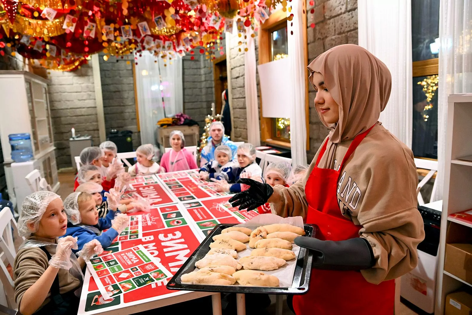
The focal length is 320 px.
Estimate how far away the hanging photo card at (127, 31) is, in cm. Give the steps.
Opposite edges: (126, 24), (126, 38)
Physical span ~ 17.7 cm
Apparent span = 38 - 24 = 14 px
Distance from the camera = focal length * physical span / apparent span = 320 * 17.7 / 14 = 404.6 cm
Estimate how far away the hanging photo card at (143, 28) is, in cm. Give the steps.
Opposite edges: (141, 22), (146, 35)
Physical span ~ 17.8 cm
Apparent span = sqrt((146 - 141)**2 + (35 - 22)**2) = 14 px
Distance from the camera = focal length * physical span / apparent span = 320 * 17.8 / 14 = 406.9 cm
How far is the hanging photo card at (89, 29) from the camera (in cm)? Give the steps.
Opposite edges: (89, 21), (89, 36)
Physical span ~ 17.8 cm
Apparent span = 36 - 21 = 15 px
Distance from the camera = focal length * physical span / apparent span = 320 * 17.8 / 15 = 379.7 cm
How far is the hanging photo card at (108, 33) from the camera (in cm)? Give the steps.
Opposite edges: (105, 25), (105, 40)
Physical span ~ 18.9 cm
Apparent span = 40 - 25 = 15 px
Distance from the camera = focal length * physical span / apparent span = 320 * 18.9 / 15 = 403.2 cm
